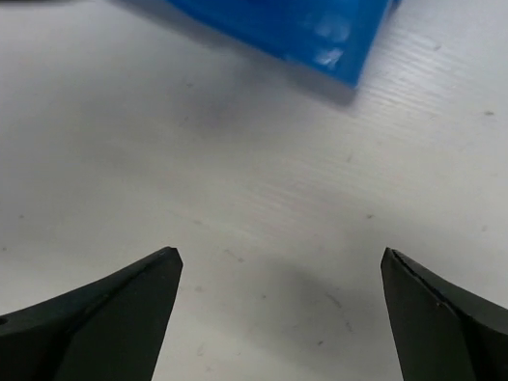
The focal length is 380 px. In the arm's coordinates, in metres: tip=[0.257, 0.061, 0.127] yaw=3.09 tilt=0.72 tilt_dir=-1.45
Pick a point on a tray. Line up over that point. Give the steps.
Tray: pixel (316, 21)
Where the gripper would land: (314, 209)
Offset right in the picture ≈ 0.001 m
Offset up in the picture ≈ 0.120 m
Picture right, in the arm's axes = (cos(yaw), sin(yaw)) = (cos(3.09), sin(3.09)) = (-0.999, 0.052)
Picture up, in the arm's axes = (-sin(yaw), cos(yaw)) = (-0.052, -0.999)
Move = offset right × picture right + offset up × picture up = 0.001 × (-0.999, 0.052) + 0.120 × (-0.052, -0.999) = (-0.007, -0.120) m
Goal = tip + move = (0.257, 0.061) + (-0.007, -0.120) = (0.250, -0.059) m
Distance to move = √((-0.007)² + (-0.120)²) = 0.120 m
Lined up before moving (within 0.02 m)? 0.120 ≥ 0.02, so no
